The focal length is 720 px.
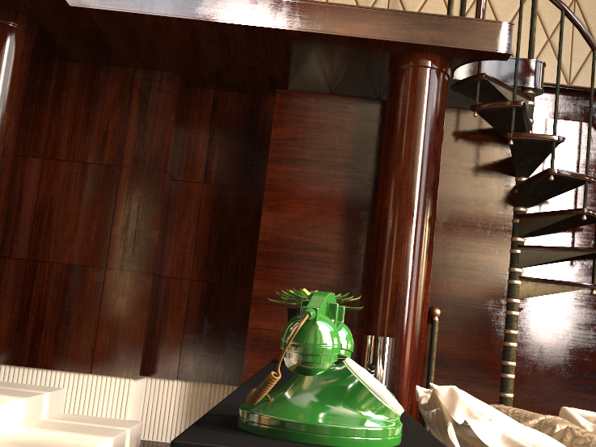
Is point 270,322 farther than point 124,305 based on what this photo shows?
No

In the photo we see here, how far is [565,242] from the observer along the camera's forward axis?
3866 millimetres

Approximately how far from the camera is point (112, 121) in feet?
14.2

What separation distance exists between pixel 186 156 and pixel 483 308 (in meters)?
2.04

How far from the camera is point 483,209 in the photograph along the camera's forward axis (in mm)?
3900

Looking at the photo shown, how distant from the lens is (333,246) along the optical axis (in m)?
3.88

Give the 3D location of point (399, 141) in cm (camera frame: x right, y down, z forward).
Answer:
(51, -41, 359)

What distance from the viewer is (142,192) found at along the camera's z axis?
4.26 meters

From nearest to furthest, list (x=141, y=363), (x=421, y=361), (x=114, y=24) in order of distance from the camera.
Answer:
1. (x=421, y=361)
2. (x=114, y=24)
3. (x=141, y=363)

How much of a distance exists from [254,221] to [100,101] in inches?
45.9

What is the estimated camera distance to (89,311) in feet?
13.7

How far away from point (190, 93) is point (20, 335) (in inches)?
70.3

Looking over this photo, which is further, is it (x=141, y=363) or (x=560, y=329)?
(x=141, y=363)

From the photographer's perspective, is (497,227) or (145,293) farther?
(145,293)

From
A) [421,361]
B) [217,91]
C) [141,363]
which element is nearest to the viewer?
[421,361]

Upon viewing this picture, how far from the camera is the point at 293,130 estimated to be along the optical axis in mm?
3983

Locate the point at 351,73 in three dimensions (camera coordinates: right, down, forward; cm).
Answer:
(30, -84, 404)

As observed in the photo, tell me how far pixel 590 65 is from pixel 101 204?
3189 mm

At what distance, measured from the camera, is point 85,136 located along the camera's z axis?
4316 mm

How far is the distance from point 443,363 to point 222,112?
2071 mm

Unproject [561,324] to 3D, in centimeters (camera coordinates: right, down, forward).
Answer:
(142, 54, 380)

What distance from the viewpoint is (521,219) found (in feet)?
12.6

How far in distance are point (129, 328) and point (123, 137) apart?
3.70 ft
